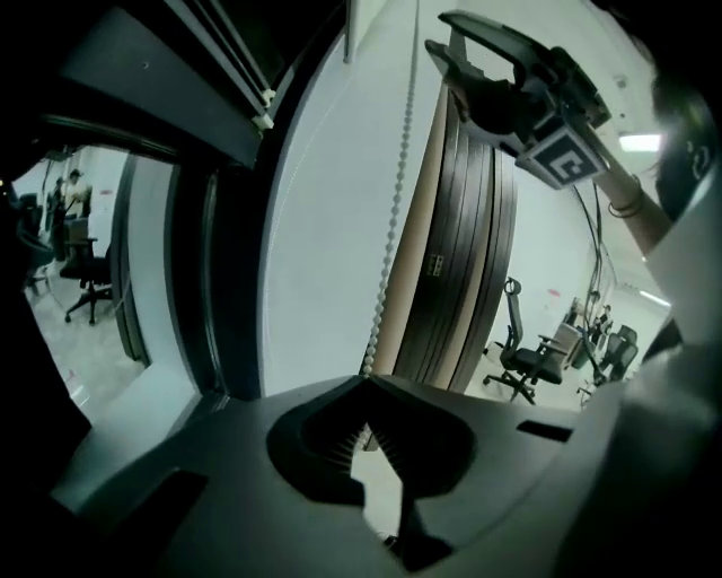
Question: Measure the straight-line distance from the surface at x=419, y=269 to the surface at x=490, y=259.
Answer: about 34.8 cm

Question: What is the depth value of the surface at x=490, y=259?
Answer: about 54.3 cm

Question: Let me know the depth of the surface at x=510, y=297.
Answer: about 130.7 cm

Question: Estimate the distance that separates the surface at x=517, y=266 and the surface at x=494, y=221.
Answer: about 149.3 cm

